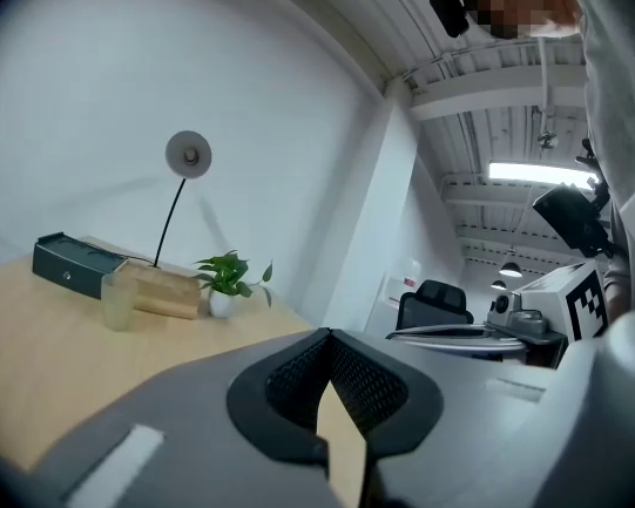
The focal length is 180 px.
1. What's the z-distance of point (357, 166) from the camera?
Estimated at 122.8 cm.
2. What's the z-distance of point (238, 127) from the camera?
Estimated at 77.1 cm.
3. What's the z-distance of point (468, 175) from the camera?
Estimated at 203.9 cm.
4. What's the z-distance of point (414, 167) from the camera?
Estimated at 188.2 cm.
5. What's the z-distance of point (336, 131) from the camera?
Estimated at 112.7 cm.
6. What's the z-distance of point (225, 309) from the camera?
Estimated at 48.8 cm.
